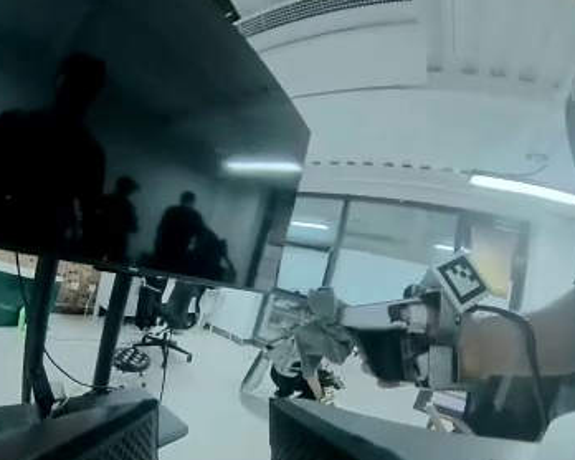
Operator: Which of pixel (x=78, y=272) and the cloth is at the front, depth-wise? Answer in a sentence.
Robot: Between the cloth and pixel (x=78, y=272), the nearer to the camera turns out to be the cloth.
